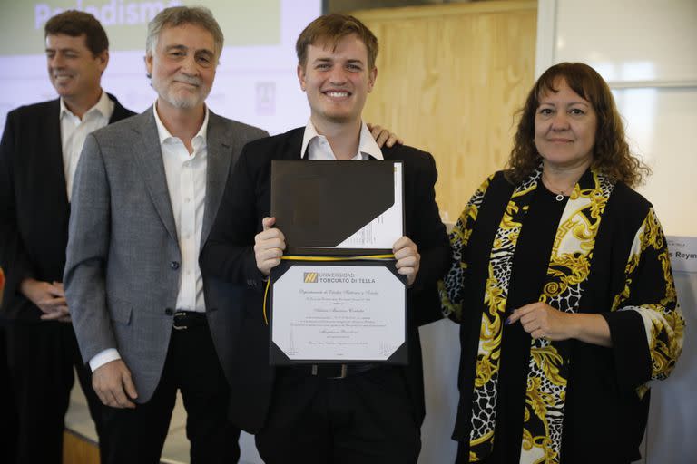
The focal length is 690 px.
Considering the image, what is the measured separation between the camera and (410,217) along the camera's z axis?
1.69 m

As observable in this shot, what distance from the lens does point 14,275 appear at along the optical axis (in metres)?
2.25

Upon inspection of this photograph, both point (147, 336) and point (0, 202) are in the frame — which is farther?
point (0, 202)

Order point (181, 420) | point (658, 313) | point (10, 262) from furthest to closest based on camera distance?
point (181, 420) → point (10, 262) → point (658, 313)

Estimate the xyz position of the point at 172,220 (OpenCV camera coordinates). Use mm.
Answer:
(-464, -30, 1821)

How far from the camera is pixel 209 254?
1.69 metres

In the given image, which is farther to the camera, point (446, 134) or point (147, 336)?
point (446, 134)

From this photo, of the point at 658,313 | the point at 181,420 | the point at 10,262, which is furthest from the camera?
the point at 181,420

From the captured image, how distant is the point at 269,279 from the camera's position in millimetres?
1525

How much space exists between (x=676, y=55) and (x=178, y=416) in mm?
3235

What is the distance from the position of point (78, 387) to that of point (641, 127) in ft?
11.7

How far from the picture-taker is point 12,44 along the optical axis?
4.57 metres

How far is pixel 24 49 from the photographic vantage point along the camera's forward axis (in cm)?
455

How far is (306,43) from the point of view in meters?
1.66

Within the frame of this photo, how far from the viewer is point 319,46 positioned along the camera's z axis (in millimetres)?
1628

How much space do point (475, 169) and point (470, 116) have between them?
0.35 metres

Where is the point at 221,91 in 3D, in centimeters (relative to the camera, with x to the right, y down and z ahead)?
(-77, -86, 421)

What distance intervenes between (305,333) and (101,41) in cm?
163

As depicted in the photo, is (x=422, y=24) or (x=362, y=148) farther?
(x=422, y=24)

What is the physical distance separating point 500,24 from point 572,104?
288 centimetres

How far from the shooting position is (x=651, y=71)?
11.8 ft

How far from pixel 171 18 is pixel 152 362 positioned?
0.94 m

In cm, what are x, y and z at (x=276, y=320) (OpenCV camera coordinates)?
(-16, 20, 152)
